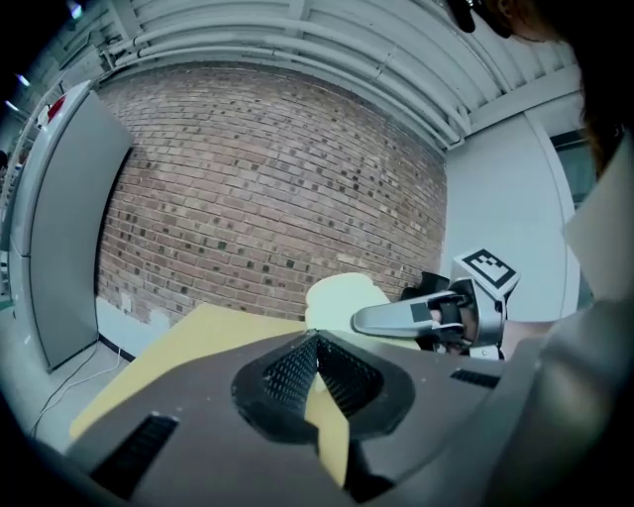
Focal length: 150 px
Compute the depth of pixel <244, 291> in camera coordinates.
77.5 centimeters.

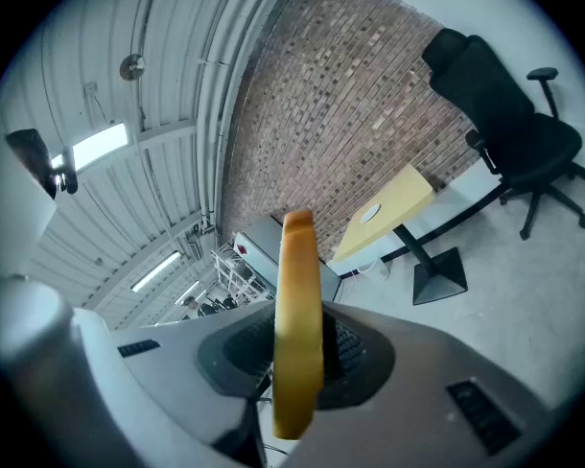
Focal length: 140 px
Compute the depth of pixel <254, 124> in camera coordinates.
145.8 centimeters.

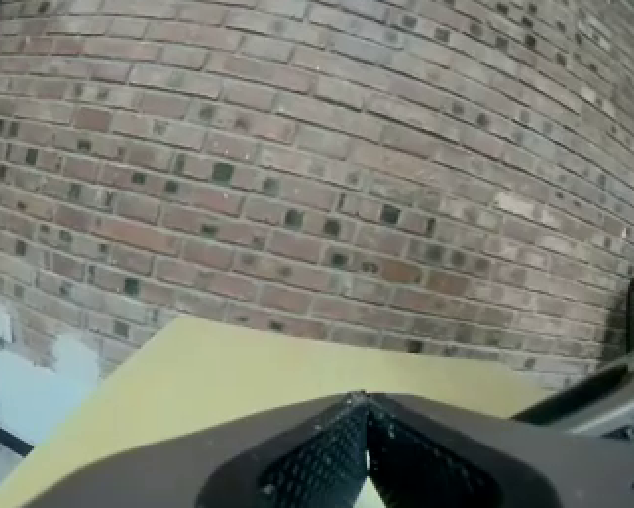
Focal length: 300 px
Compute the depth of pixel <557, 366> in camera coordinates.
75.1 centimeters.

